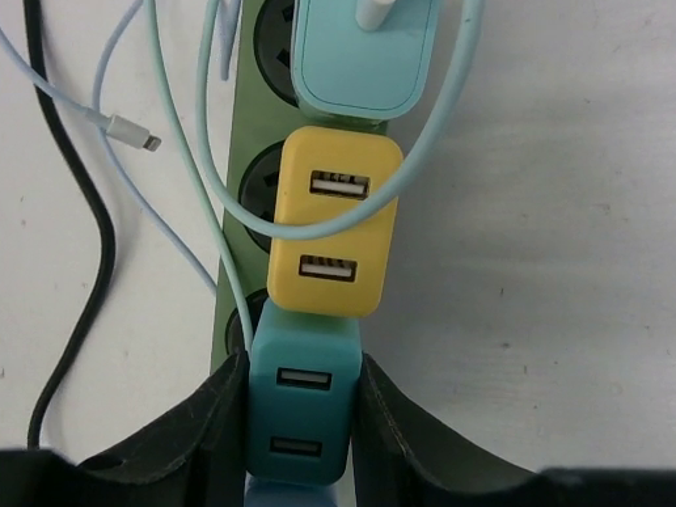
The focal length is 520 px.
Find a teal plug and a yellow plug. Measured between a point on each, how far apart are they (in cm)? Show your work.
Teal plug: pixel (295, 417), depth ~ 12.8 cm
Yellow plug: pixel (334, 240), depth ~ 12.4 cm
Offset across the image ~ 4.4 cm
Depth offset = 12.8 - 12.4 = 0.4 cm
Total distance = sqrt(offset across the image**2 + depth offset**2) = sqrt(4.4**2 + 0.4**2) = 4.4 cm
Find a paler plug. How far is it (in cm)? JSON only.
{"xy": [368, 43], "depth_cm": 10.9}
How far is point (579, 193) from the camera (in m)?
0.167
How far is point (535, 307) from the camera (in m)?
0.182
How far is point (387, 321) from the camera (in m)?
0.209
